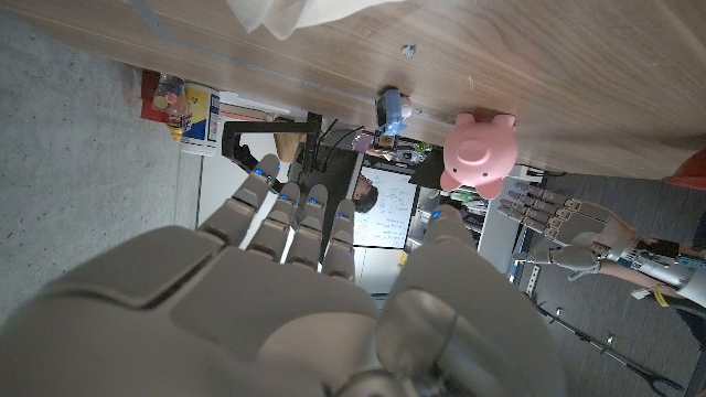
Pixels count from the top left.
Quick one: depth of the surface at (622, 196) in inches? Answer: 65.6
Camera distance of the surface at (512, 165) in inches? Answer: 16.2
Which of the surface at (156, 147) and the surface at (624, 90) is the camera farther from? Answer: surface at (156, 147)
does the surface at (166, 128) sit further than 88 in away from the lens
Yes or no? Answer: no
